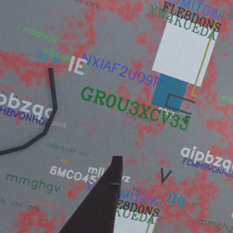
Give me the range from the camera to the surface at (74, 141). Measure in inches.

Around 7.3 inches.

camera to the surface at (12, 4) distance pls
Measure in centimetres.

Around 17.4 centimetres.

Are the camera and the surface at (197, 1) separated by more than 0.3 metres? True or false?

False.

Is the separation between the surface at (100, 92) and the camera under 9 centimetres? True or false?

False.

